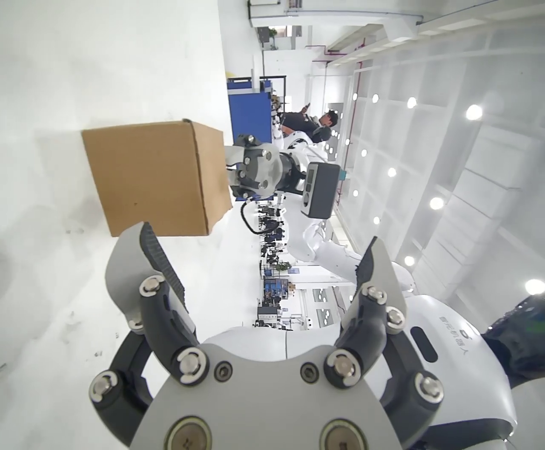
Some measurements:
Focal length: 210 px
The spot at (434, 370) nearer to the lens than the spot at (219, 65)? (yes/no)
Answer: Yes.
Report the depth value at the spot at (158, 166).
Answer: 14.9 cm.
20 cm: is the spot at (158, 282) farther than that from the camera? (yes/no)
Answer: No.
Is the spot at (190, 293) farther from the camera than the spot at (250, 12), or is it the other way around?
Answer: The spot at (250, 12).
Estimate depth: the spot at (358, 14).
Answer: 418.8 cm.
How far is the spot at (219, 65) located from the spot at (190, 293)?
Answer: 52.9 cm.
